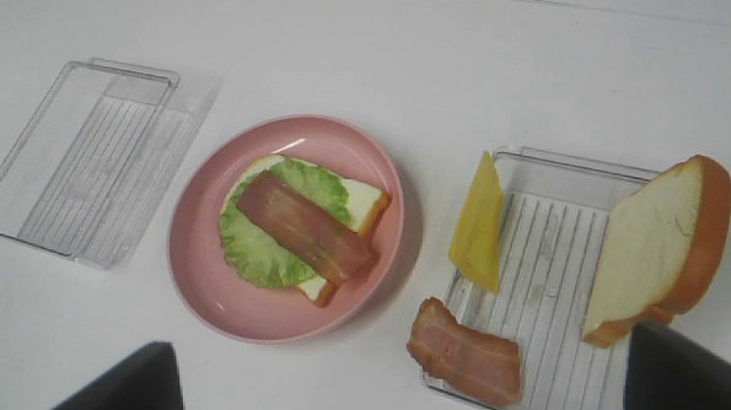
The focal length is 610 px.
Give the along-axis distance from the fingertip plane to the bacon at 479,361. Use centimetres. -> 28.0 cm
Where's the bacon at 479,361 relative to the claw, left or right? -> Right
